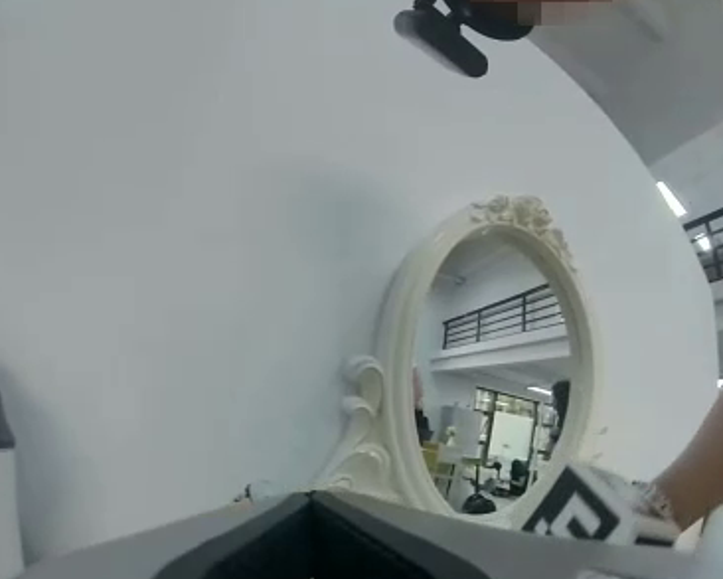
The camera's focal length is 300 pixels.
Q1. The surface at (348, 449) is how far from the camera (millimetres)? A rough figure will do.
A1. 404 millimeters

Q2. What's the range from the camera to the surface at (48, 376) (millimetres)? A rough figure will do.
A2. 309 millimeters

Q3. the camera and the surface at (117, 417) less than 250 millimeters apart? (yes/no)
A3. no

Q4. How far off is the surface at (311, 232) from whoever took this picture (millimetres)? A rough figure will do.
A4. 520 millimeters

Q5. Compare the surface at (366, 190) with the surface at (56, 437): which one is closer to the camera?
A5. the surface at (56, 437)

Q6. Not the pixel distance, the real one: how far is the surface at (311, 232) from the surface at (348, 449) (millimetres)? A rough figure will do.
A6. 365 millimeters

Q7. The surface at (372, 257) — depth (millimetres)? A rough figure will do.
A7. 542 millimeters

